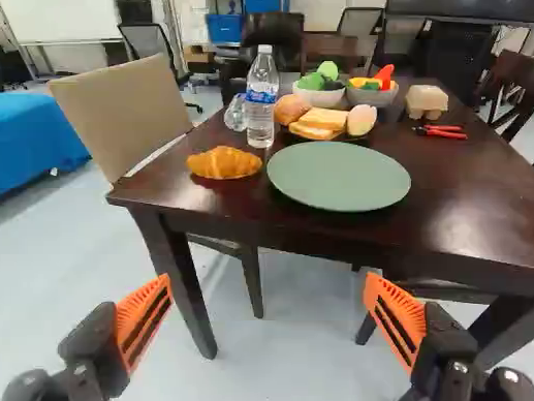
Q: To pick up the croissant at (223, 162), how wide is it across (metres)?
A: Around 0.061 m.
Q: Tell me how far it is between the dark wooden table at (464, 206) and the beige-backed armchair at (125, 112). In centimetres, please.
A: Around 87.7 cm.
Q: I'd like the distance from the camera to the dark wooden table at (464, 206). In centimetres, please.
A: Around 39.5 cm.
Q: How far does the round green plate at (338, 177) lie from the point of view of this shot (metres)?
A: Around 0.459 m.
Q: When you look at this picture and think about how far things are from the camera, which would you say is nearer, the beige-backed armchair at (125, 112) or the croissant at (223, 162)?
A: The croissant.
